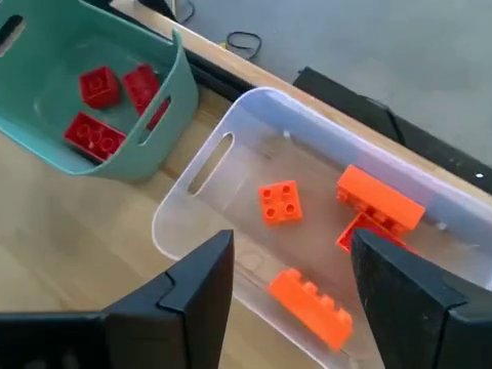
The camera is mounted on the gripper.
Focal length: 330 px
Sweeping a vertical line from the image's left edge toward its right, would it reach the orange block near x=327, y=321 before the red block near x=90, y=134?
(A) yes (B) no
B
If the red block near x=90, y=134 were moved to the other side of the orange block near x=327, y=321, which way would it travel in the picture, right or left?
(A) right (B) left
A
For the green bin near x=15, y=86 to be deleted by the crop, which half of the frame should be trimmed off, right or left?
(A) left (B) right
A
